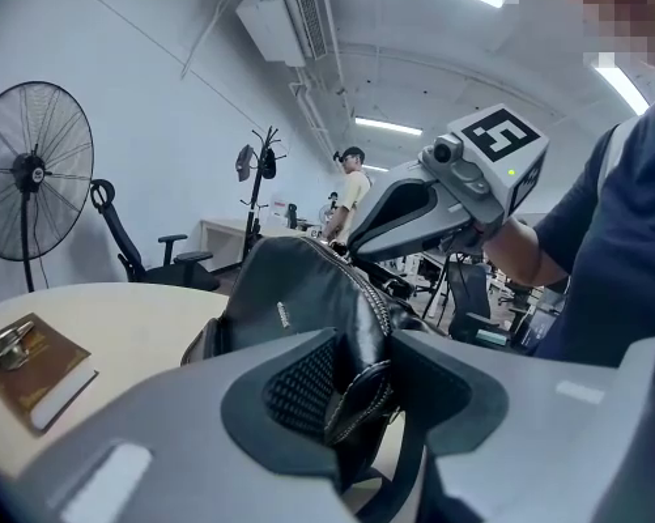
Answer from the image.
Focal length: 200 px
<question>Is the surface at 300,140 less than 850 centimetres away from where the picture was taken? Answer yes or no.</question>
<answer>Yes</answer>
